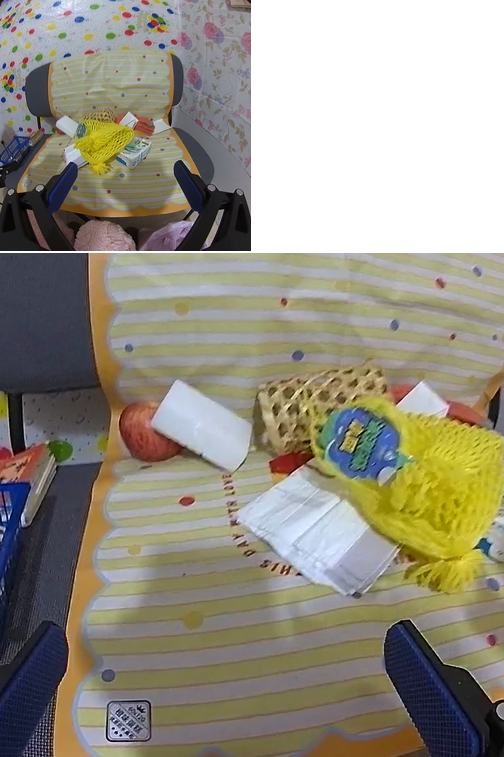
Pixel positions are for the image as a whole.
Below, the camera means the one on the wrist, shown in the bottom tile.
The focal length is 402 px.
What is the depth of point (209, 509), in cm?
37.7
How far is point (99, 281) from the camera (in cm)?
36.5
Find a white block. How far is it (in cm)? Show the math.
Position in the image: (201, 427)
Endpoints: (161, 401), (247, 454)
Apparent size = √((247 − 161)² + (454 − 401)²) = 101 px
Actual size ≈ 10.4 cm
Depth = focal length × actual size ÷ apparent size = 402 × 10.4 ÷ 101 = 41.4 cm
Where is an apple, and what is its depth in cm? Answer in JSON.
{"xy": [142, 436], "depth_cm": 42.6}
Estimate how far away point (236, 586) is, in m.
0.30
